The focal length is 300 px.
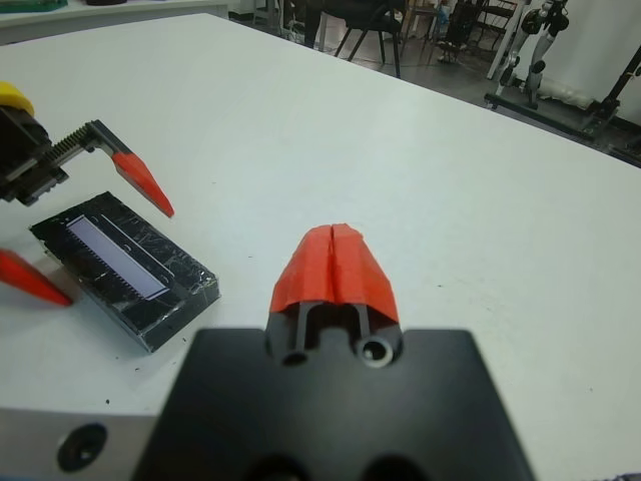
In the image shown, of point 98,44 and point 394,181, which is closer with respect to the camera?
point 394,181

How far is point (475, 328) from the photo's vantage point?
0.204m

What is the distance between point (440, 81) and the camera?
2.572 metres

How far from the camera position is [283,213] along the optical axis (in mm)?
265

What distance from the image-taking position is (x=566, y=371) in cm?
18.9

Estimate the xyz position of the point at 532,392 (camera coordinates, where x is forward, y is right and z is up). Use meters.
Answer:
(0.178, 0.121, -0.080)

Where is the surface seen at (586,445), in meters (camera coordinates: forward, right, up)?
(0.160, 0.141, -0.102)

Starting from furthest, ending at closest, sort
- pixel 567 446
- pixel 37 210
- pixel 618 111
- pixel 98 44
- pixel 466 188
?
1. pixel 618 111
2. pixel 98 44
3. pixel 466 188
4. pixel 37 210
5. pixel 567 446

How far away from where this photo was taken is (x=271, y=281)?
0.706ft

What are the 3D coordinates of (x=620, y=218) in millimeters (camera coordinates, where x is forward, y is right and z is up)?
(311, 308, 43)

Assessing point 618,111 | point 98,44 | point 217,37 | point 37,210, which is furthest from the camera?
point 618,111

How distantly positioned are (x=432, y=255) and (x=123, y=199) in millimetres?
267

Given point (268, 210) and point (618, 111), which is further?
point (618, 111)

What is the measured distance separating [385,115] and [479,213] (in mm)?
219

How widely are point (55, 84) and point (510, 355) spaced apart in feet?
2.028

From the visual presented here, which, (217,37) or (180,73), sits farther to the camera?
(217,37)

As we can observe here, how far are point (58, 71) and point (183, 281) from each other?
19.69 inches

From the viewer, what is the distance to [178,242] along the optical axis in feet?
0.759

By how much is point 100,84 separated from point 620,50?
310.7cm

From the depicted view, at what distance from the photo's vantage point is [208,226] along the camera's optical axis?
24.5 centimetres

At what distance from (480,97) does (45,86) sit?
2772 mm

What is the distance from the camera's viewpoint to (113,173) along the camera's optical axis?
0.916 ft

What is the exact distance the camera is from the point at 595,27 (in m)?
2.032
